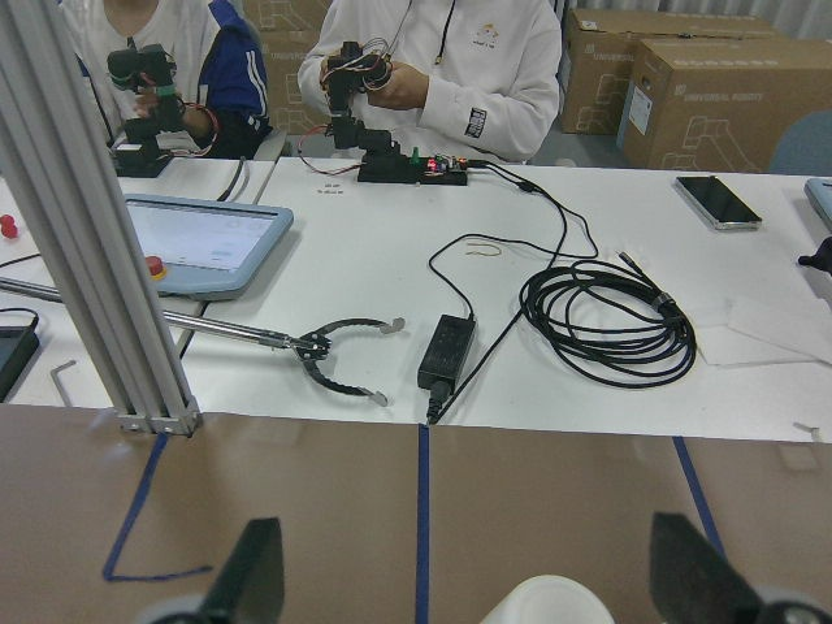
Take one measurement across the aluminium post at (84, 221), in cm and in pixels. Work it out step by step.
Actual size: about 6.6 cm
Edge pixels: (33, 239), (125, 207)
Size in the image = sqrt((125 - 33)^2 + (239 - 207)^2) = 97 px
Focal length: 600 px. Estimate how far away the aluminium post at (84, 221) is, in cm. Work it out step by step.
Depth = focal length * actual size / size in the image = 600 * 6.6 / 97 = 40.8 cm
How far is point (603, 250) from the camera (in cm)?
92.8
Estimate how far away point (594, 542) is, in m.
0.486
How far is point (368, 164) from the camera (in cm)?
108.2
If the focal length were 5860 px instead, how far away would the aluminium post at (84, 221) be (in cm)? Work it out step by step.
Depth = focal length * actual size / size in the image = 5860 * 6.6 / 97 = 398.7 cm
